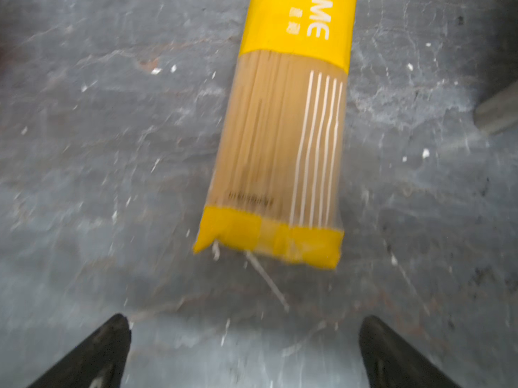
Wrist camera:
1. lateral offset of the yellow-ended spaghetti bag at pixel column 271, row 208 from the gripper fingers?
Right: 1.6 centimeters.
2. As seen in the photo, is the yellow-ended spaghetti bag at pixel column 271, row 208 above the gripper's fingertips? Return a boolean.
True.
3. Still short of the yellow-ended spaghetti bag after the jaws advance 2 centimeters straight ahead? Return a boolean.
True
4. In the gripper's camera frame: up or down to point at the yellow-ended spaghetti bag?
Up.
